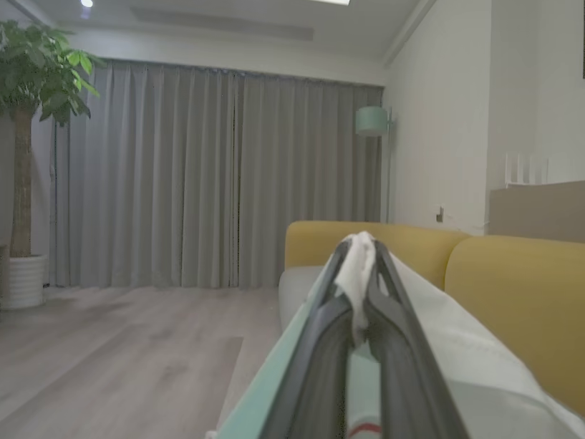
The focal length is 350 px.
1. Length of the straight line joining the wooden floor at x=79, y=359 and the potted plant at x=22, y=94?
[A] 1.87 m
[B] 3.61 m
A
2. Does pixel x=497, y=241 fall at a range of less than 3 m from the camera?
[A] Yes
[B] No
A
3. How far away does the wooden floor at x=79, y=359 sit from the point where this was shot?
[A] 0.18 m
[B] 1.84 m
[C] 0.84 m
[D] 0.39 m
B
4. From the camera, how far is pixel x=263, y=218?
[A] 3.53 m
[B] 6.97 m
A
